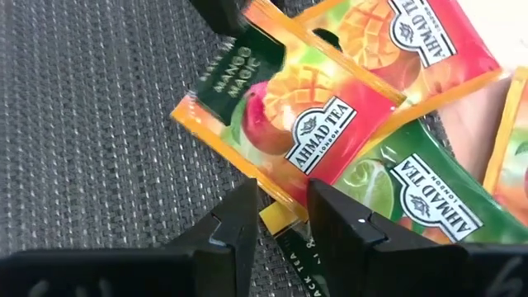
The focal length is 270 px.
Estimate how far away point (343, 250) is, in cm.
7.3
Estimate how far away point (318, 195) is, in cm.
9.1
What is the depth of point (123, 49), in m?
0.14
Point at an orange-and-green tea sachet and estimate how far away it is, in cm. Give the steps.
Pixel: (286, 107)
Opposite edges: (217, 58), (353, 157)
Apparent span = √((353 − 217)² + (157 − 58)²) = 168 px
True span ≈ 7.6 cm
Distance = focal length × true span ÷ apparent span = 270 × 7.6 ÷ 168 = 12.2 cm
